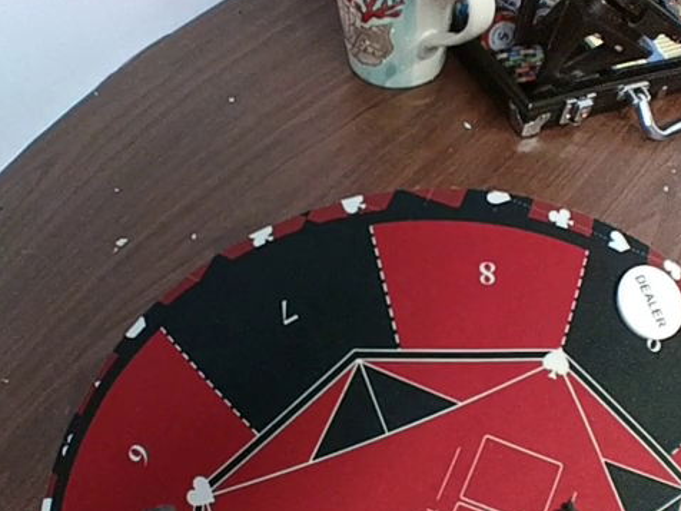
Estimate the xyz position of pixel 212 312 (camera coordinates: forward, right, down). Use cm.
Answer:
(27.3, -7.5, 3.3)

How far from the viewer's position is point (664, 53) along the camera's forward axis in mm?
312

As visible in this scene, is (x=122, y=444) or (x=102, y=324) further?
(x=102, y=324)

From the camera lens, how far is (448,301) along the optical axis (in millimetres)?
262

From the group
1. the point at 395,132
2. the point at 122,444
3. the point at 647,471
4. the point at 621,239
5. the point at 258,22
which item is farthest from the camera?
the point at 258,22

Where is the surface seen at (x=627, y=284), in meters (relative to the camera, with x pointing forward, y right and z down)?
(0.252, 0.171, 0.014)

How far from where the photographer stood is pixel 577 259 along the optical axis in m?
0.265

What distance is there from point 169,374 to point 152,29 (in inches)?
13.14

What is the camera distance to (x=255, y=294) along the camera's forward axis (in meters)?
0.275

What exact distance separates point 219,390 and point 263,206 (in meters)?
0.119

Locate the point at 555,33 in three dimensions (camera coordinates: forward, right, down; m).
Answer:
(0.251, 0.128, -0.136)

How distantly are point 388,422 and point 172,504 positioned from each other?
125 mm

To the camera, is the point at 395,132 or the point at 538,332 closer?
the point at 538,332

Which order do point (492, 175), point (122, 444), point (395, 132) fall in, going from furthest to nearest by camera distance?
point (395, 132), point (492, 175), point (122, 444)

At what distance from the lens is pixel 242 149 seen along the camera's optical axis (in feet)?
1.087

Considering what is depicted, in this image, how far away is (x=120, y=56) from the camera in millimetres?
401

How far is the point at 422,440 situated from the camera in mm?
228

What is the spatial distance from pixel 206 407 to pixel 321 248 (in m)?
0.113

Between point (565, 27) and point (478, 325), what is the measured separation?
7.16 inches

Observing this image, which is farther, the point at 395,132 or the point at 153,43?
the point at 153,43

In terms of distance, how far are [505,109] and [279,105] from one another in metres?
0.164

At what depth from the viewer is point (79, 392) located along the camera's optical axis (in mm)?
259

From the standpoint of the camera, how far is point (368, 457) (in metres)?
0.227
